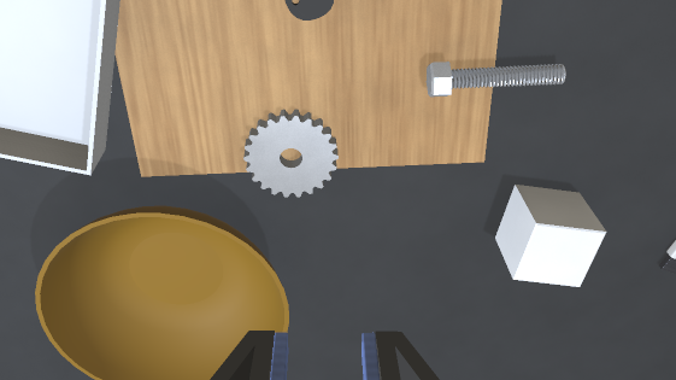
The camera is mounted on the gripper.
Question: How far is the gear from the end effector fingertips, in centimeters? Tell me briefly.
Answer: 27 centimetres, roughly.

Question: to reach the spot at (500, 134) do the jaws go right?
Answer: Yes.

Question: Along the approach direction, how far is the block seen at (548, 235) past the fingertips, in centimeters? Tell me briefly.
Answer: That'd be 23 centimetres.

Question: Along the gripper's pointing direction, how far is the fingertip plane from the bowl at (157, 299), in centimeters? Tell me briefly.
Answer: Roughly 26 centimetres.

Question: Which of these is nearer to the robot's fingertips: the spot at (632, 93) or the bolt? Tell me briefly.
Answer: The bolt is nearer.

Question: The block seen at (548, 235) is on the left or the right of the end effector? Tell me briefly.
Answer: The answer is right.

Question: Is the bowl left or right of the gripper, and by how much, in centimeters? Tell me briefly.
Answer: 12 centimetres left or so.

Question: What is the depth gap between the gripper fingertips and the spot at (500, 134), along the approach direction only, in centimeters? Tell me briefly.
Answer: 27 centimetres ahead.

